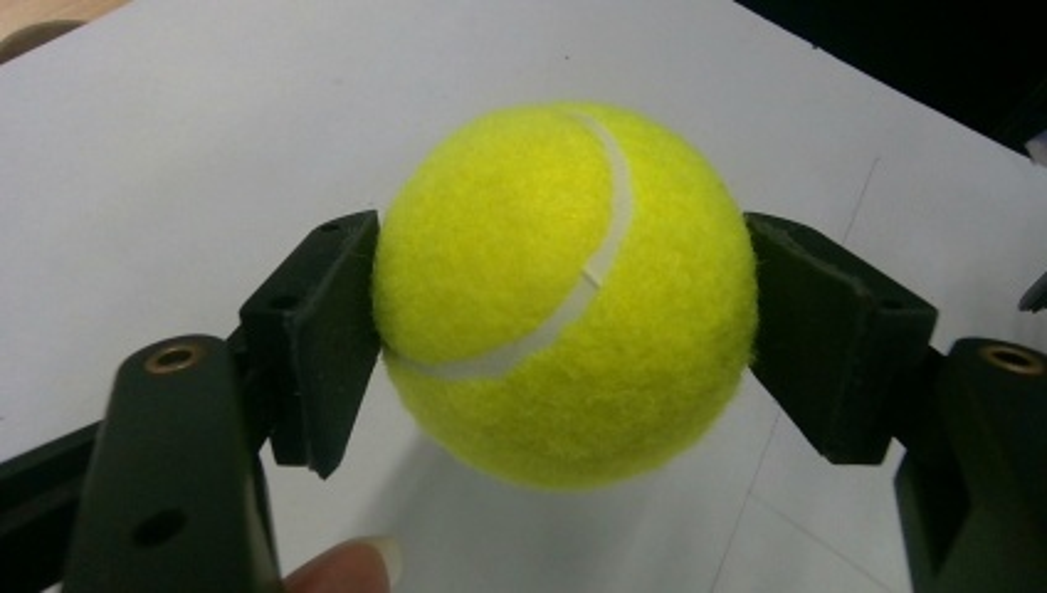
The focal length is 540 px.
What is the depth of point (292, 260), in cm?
8.9
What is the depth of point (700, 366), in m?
0.082
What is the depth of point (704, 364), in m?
0.083
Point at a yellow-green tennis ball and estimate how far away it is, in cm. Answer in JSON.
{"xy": [564, 268], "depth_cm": 7.8}
